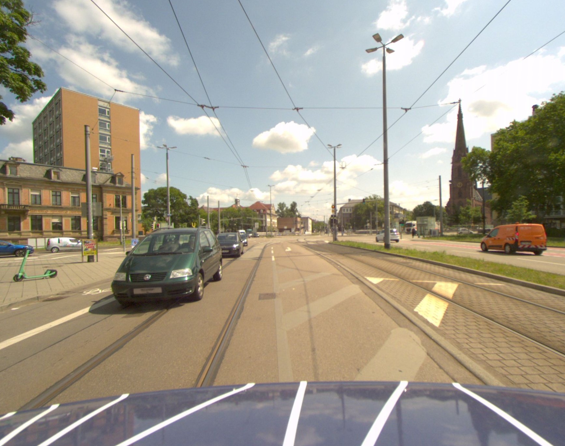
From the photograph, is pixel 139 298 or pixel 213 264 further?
pixel 213 264

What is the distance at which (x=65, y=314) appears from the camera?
693 cm

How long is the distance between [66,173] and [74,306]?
197ft

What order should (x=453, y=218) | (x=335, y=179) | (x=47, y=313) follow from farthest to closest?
(x=453, y=218)
(x=335, y=179)
(x=47, y=313)

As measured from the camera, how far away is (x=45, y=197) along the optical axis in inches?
2076

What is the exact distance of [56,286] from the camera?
1055cm

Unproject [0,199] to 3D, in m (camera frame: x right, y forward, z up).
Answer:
(-42.49, 48.97, 3.37)

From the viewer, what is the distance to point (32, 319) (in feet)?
21.8

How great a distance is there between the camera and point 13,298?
28.5 ft

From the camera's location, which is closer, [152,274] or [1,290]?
[152,274]

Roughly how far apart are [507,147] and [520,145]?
1.95m

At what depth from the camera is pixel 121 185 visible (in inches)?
2369

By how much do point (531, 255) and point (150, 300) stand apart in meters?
20.4

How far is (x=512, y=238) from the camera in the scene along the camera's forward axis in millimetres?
15982

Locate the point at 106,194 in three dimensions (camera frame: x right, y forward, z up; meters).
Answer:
(-32.27, 58.32, 5.17)

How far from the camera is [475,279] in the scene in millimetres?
8940

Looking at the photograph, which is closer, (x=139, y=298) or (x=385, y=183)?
(x=139, y=298)

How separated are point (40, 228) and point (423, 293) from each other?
68.2 m

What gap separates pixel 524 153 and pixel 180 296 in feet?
160

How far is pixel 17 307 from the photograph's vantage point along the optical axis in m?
7.44

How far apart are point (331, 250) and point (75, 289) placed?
57.2 feet

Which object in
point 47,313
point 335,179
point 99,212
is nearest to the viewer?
point 47,313

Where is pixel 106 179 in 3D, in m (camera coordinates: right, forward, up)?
(-33.37, 60.41, 8.24)
